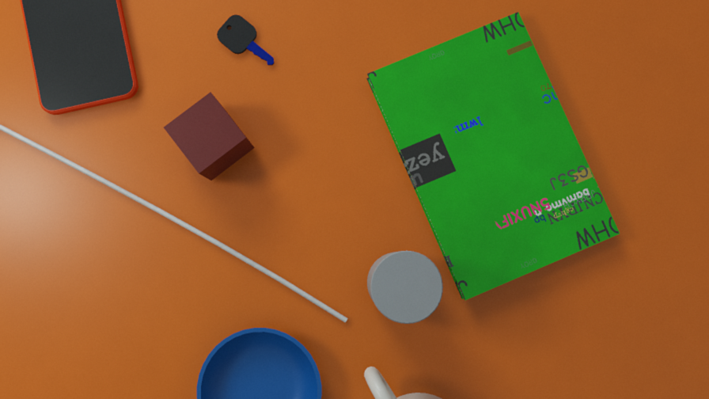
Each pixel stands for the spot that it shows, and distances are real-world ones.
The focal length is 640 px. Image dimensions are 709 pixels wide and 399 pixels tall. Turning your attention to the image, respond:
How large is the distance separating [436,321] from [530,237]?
9.6 centimetres

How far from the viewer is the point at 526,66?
49.5 cm

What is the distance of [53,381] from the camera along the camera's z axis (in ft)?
1.58

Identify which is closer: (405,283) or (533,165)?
(405,283)

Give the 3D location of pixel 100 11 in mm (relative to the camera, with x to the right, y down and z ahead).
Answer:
(-199, -147, 501)

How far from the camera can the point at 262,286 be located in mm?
490

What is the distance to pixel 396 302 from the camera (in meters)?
0.41

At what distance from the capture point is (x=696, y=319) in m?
0.49

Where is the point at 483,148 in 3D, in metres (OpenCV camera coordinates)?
(0.099, -0.039, 0.488)

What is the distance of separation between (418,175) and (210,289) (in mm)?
182

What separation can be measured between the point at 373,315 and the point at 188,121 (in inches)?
7.84

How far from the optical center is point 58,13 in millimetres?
500

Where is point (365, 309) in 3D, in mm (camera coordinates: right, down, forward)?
(9, 84, 490)

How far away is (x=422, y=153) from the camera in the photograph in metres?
0.49

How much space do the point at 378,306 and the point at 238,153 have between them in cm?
16.3

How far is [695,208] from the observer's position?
1.638 feet

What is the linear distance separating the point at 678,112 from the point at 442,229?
21.2cm

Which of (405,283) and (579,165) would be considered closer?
(405,283)

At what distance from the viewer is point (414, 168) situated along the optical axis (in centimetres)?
48.6

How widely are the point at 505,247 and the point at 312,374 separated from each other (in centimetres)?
17.2
